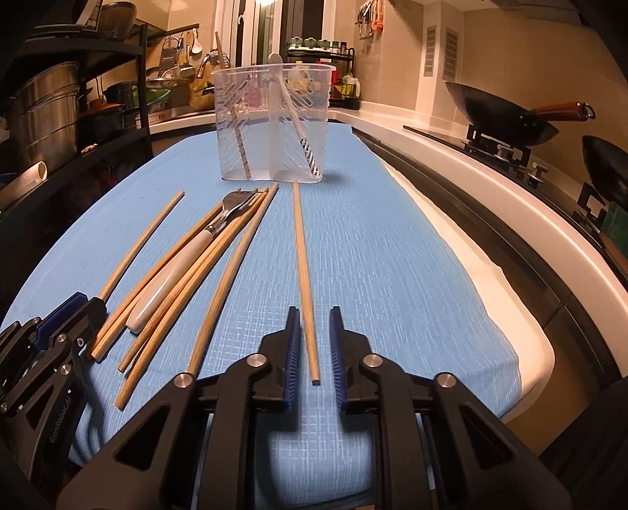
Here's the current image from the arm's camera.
Prompt: what is distance of point (116, 218) to the camera
Response: 220 millimeters

Prompt: What distance is point (402, 268) from the camera at?
Response: 173 millimeters

Prompt: Which is farther from the spot the photo was taken from, point (418, 271) or point (462, 100)?
Response: point (462, 100)

Prompt: Is point (443, 88) further back in the scene than point (490, 137)? (yes/no)
Response: yes

Prompt: Guess how far point (487, 374) is from the lens.
Response: 100 millimeters

Prompt: dist point (443, 88) to point (462, 100)?
Response: 589 millimeters

